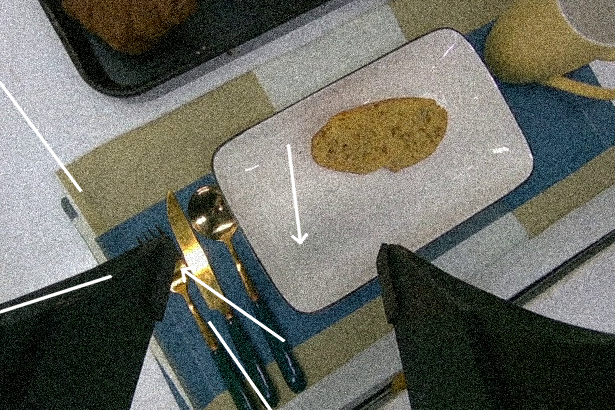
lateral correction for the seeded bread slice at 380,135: Right.
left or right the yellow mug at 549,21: Right.
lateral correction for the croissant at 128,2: Left.
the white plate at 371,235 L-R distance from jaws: 7.4 cm right.
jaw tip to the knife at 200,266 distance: 19.3 cm.
